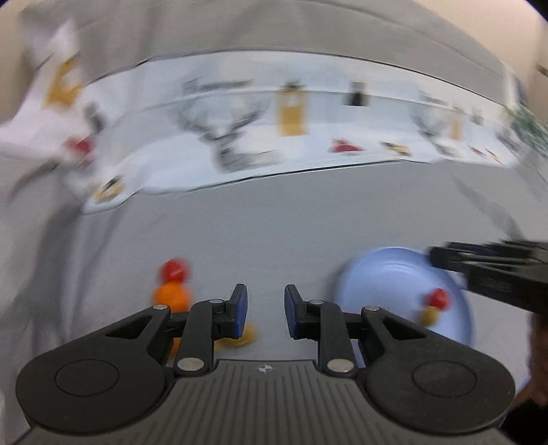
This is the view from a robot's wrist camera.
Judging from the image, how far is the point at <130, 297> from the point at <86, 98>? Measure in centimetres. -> 36.6cm
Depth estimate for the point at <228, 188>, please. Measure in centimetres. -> 40.4cm
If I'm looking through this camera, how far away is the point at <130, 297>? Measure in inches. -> 10.1in
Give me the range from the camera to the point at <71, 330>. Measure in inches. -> 8.4in
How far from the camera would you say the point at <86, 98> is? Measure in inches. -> 13.0in
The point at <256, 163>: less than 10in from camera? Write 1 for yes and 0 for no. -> 0
